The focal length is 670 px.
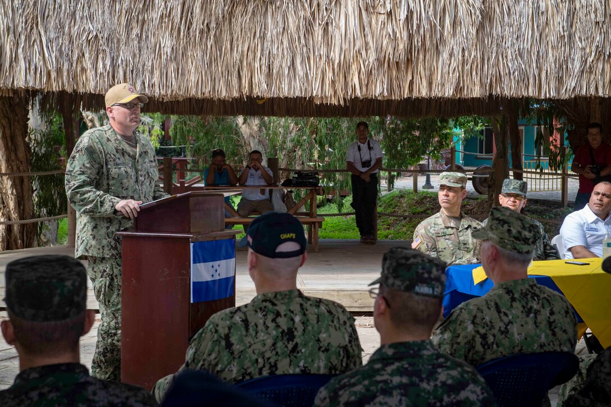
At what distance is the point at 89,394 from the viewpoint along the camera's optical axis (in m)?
1.72

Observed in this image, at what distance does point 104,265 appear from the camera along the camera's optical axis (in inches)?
155

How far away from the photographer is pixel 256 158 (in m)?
9.97

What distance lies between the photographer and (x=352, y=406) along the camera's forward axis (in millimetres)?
1801

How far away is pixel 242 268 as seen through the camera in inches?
289

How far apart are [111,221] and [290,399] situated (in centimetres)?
220

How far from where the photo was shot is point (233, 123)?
1506 centimetres

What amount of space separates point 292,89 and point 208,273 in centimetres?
274

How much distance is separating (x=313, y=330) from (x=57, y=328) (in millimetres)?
865

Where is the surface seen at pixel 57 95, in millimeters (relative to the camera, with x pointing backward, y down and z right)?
(-9000, -1447, -3318)

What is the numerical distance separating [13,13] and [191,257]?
3.56 meters

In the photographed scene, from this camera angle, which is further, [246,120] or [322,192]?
[246,120]

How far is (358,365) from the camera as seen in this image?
2410mm

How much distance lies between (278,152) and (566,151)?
7368 mm

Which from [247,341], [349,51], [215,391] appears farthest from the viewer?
[349,51]

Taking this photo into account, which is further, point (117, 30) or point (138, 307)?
point (117, 30)

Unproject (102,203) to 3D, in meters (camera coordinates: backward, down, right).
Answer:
(-3.79, 0.00, -1.14)

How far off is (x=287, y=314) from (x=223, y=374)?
0.96ft

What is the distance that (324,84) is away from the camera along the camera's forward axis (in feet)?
19.6

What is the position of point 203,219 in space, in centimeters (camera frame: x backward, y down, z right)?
(-371, 9, -56)

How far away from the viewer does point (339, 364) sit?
2332 millimetres

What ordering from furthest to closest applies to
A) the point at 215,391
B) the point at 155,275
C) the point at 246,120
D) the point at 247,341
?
the point at 246,120 → the point at 155,275 → the point at 247,341 → the point at 215,391

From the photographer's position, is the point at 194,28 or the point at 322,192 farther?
the point at 322,192
